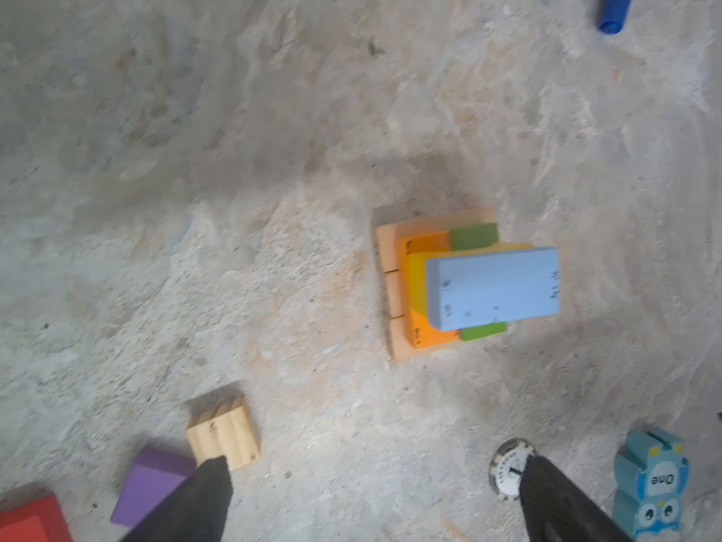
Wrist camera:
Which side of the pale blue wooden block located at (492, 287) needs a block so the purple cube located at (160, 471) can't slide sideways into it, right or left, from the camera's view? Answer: Left
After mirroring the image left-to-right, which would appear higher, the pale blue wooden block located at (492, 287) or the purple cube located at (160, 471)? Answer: The pale blue wooden block
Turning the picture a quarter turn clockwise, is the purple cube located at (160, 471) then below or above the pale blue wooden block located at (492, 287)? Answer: Above
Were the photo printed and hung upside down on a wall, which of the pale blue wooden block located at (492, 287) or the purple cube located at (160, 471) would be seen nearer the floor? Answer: The pale blue wooden block
